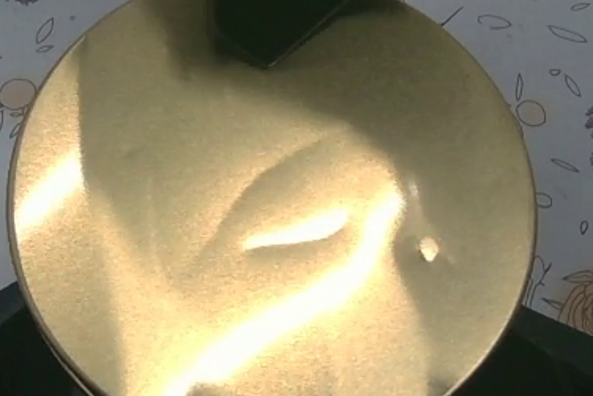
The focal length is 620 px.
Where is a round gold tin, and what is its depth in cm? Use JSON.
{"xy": [272, 216], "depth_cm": 9.2}
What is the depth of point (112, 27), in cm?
10.1
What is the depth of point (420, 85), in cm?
10.0
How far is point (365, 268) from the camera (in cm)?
9.0
